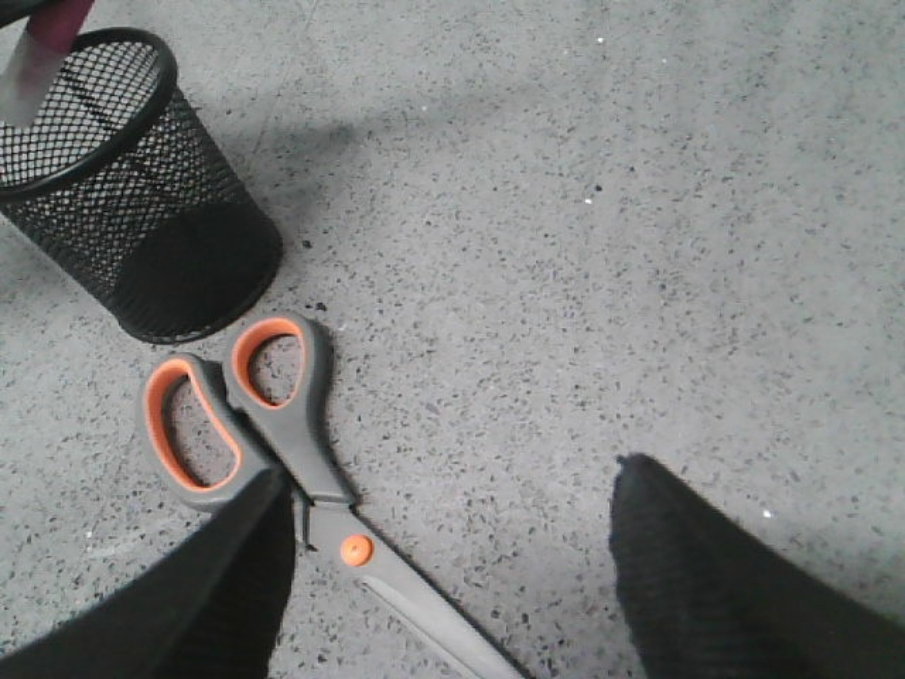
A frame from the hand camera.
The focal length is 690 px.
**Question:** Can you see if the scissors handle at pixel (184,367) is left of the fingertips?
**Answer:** Yes

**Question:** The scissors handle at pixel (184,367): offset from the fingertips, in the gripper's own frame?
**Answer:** 10.8 cm left, 4.3 cm down and 15.8 cm forward

